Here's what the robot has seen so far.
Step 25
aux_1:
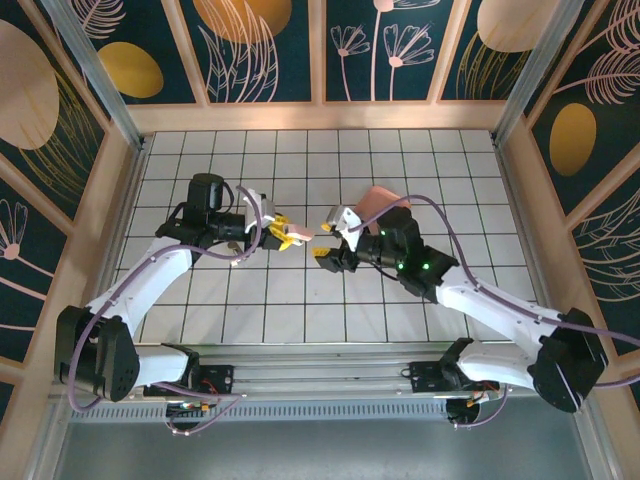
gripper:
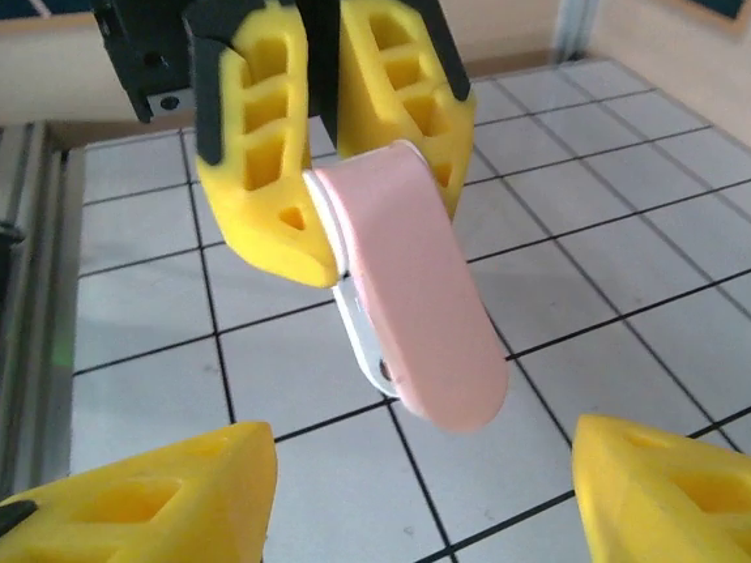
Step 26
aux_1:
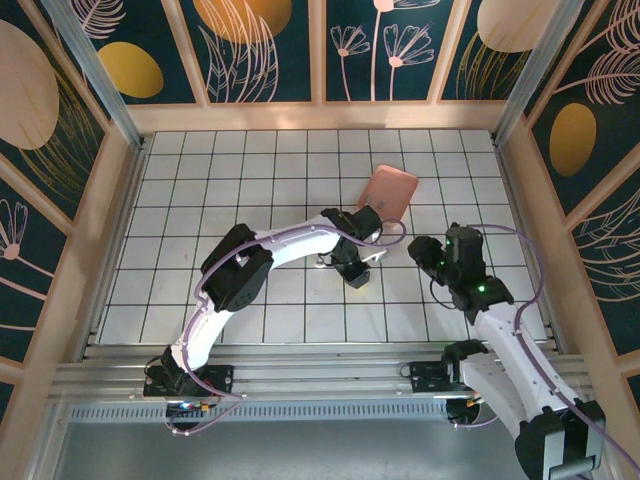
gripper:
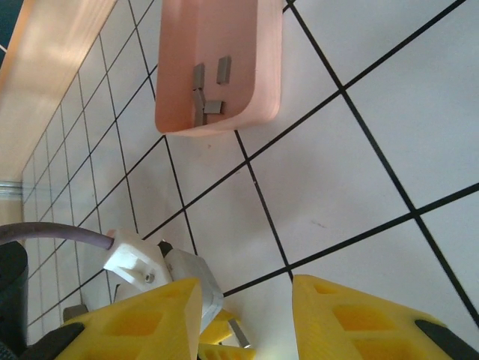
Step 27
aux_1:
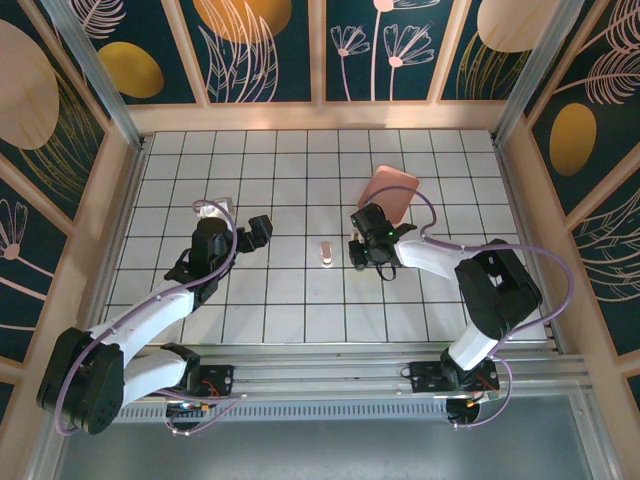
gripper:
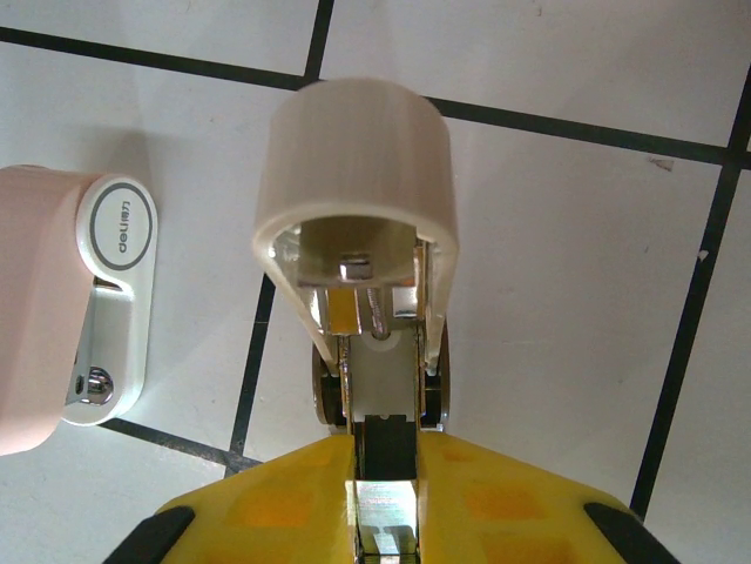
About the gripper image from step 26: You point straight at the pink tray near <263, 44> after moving 1 in to the right and 3 in up.
